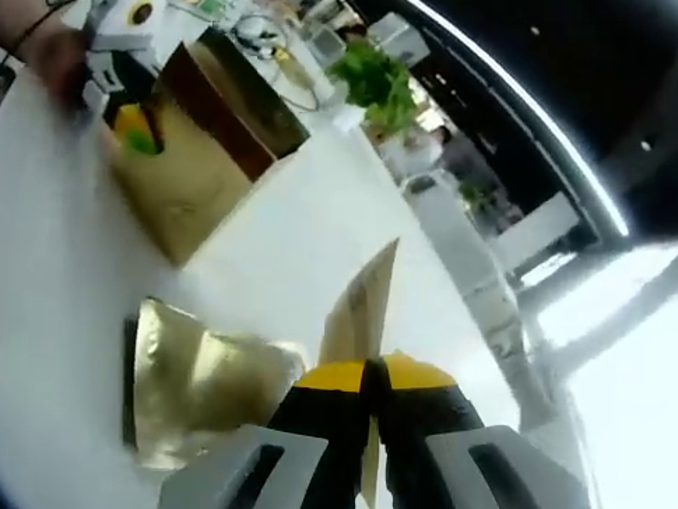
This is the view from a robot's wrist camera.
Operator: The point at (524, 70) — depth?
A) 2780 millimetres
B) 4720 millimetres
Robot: A
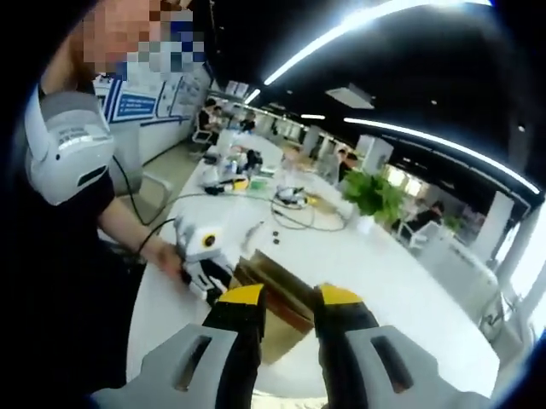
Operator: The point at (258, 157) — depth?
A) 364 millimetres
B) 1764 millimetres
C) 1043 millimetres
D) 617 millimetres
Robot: C
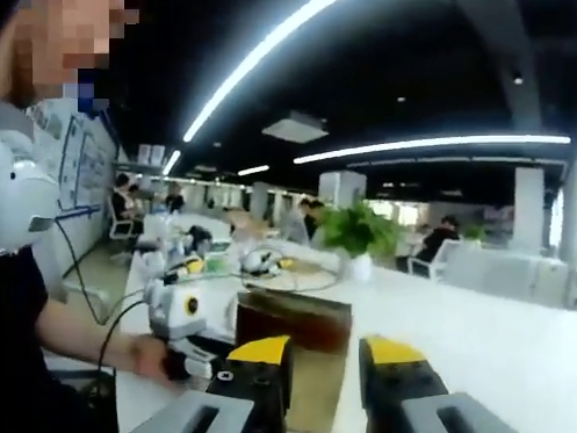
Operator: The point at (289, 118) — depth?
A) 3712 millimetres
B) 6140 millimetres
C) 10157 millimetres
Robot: A
